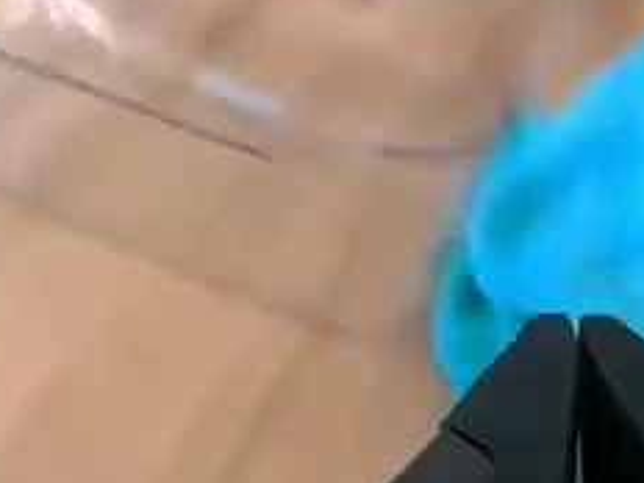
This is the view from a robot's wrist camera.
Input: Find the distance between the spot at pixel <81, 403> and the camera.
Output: 31.0 cm
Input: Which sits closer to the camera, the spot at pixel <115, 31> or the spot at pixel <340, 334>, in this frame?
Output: the spot at pixel <340, 334>
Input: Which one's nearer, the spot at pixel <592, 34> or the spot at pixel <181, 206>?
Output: the spot at pixel <181, 206>
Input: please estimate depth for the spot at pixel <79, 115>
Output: 39.3 cm
